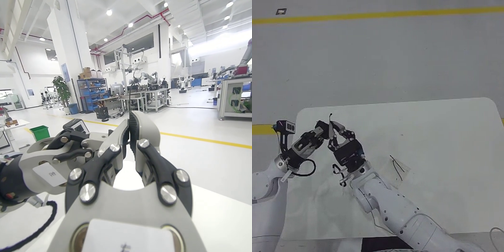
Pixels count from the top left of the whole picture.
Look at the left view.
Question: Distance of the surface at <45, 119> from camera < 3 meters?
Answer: No.

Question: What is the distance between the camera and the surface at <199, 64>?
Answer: Around 6074 millimeters.

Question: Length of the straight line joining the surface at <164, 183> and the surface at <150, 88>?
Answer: Roughly 4166 millimeters in a straight line.

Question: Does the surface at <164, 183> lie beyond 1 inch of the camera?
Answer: Yes.

